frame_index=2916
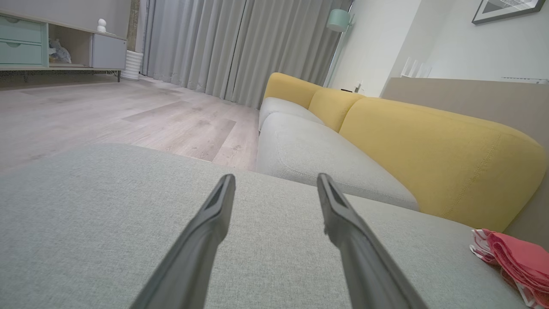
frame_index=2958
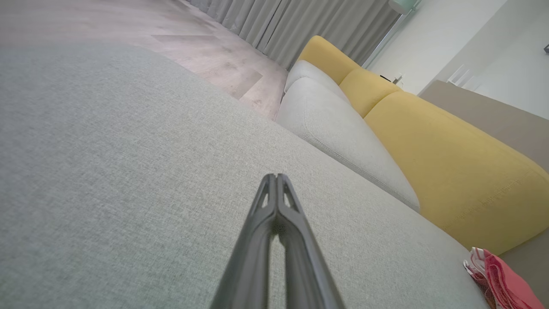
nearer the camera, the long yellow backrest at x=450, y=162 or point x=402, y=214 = point x=402, y=214
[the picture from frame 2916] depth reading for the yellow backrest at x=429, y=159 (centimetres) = 80
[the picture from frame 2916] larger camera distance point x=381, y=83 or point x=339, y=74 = point x=339, y=74
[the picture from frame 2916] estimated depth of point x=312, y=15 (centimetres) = 318
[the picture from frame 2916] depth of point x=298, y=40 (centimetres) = 330
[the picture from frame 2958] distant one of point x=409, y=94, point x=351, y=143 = point x=409, y=94
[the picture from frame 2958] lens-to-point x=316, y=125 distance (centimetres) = 70
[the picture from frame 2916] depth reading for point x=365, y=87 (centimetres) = 212
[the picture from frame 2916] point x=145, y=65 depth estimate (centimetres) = 327
